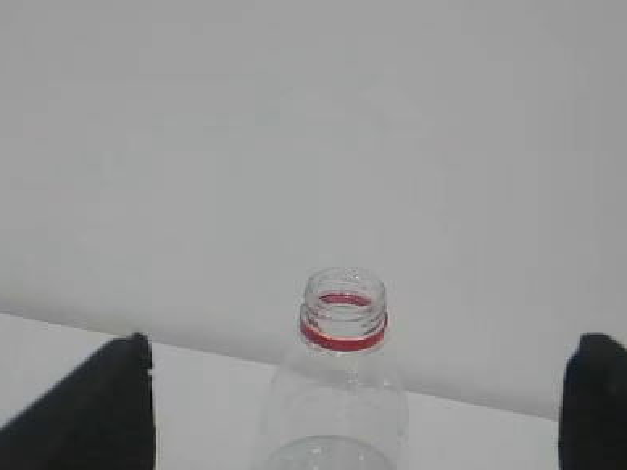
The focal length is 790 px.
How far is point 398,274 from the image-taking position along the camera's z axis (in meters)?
0.56

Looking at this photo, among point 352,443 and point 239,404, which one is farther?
point 239,404

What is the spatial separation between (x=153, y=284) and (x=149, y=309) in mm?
26

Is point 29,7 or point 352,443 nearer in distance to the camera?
point 352,443

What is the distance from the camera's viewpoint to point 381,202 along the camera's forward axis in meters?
0.53

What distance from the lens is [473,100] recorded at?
1.568 feet

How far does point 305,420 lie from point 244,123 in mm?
285

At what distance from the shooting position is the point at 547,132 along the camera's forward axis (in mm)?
475

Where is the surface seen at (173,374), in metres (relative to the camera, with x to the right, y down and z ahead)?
(-0.099, 0.099, 0.578)

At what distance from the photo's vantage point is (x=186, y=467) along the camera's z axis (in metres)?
0.50

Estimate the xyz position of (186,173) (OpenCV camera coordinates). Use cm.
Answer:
(-8.9, -4.4, 56.2)

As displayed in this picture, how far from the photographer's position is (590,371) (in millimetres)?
105

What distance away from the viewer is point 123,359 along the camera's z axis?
0.353ft

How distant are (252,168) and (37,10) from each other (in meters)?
0.17

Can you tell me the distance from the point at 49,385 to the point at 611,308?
1.268 feet

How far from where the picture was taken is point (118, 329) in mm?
652

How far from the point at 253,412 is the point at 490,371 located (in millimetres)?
172

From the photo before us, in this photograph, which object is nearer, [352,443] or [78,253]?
[352,443]

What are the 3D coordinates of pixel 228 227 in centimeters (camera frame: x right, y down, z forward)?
(-6.1, -0.5, 57.5)

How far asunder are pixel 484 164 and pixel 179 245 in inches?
9.28

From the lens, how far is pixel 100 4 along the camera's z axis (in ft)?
1.69
